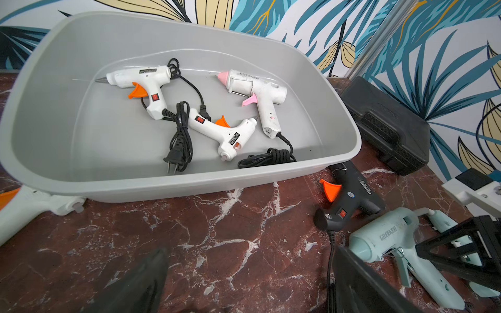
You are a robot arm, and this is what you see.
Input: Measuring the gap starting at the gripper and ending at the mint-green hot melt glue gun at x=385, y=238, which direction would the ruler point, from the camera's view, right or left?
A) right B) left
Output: A) right
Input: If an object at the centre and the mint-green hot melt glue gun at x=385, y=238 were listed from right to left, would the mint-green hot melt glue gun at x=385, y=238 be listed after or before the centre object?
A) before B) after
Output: A) before
